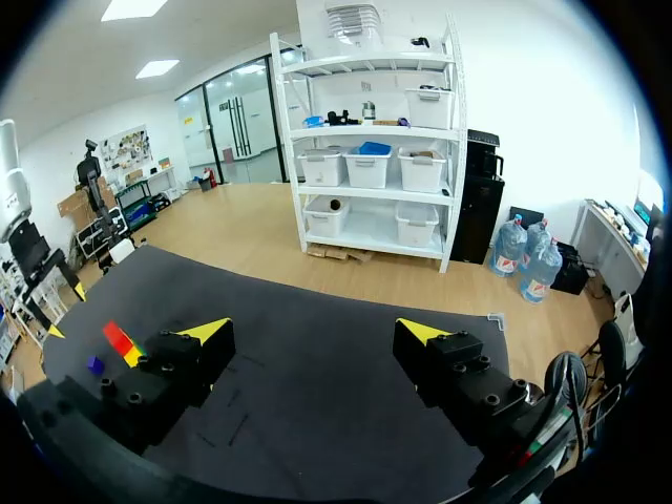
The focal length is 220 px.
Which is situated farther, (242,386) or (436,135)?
(436,135)

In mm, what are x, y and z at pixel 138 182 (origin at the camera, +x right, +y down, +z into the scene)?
(-3322, -1123, 2901)

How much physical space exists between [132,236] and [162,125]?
2363mm

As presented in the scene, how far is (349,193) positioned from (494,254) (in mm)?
1246

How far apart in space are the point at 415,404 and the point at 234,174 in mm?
4503

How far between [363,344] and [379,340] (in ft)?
0.09

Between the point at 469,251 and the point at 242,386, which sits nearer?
the point at 242,386

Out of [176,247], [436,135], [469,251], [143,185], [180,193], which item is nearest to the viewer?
[436,135]

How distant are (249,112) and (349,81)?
2477 millimetres

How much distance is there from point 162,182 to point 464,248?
5024 mm

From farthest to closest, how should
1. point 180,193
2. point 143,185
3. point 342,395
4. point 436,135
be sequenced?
point 180,193
point 143,185
point 436,135
point 342,395

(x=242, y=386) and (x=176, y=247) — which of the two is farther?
(x=176, y=247)

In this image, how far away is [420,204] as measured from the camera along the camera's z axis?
154.2 centimetres

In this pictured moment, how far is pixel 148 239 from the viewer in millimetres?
2475

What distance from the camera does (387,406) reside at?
0.23 meters

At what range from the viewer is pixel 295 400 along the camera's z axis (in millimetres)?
253

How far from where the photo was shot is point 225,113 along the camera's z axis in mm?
3290

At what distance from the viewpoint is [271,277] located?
5.425ft

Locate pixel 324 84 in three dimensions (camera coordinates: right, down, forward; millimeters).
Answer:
(35, -1312, 1483)

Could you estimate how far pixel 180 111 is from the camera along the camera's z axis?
3471mm

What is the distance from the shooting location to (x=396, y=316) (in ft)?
1.19

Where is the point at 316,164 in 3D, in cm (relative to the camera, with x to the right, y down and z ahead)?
(-2.8, -52.8, 141.1)

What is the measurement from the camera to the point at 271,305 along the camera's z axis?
0.42 meters
